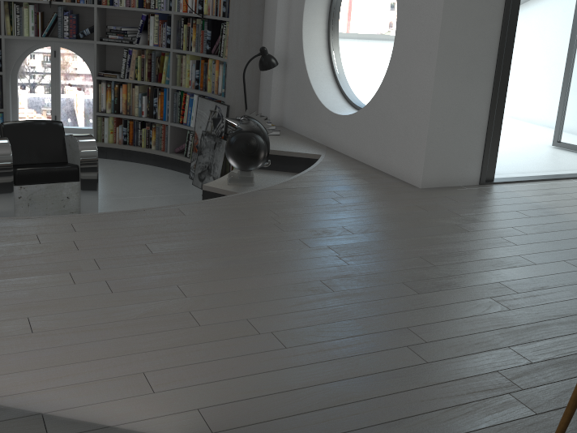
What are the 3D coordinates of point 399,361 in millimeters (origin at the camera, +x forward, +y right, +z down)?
(2594, 396, 516)

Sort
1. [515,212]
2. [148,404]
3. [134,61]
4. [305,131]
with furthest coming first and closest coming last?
[134,61], [305,131], [515,212], [148,404]

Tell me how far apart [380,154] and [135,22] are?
12.4ft

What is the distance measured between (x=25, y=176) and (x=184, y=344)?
11.8ft

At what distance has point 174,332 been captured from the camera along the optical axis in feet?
8.81

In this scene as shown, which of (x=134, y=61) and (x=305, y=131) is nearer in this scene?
(x=305, y=131)

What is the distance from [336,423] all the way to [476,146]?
3315mm

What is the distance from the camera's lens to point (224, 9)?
6.75m

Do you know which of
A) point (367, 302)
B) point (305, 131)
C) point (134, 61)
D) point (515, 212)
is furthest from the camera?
point (134, 61)

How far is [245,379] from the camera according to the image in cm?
240

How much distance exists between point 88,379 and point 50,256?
44.0 inches

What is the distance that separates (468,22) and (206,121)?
10.3ft

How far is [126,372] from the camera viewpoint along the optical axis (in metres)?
2.39

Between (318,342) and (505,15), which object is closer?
(318,342)

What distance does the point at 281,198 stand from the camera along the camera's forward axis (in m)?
4.49

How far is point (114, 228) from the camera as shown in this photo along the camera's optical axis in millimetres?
3729

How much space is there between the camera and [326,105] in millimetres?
6116

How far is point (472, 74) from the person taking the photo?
4867 mm

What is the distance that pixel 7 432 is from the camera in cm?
205

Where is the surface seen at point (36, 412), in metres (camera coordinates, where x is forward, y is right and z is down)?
(2.15, -0.74, 0.57)

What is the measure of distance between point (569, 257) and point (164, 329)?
225 centimetres

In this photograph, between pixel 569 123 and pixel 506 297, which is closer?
pixel 506 297

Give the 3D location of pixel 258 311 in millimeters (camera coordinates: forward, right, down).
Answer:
(2901, -118, 380)
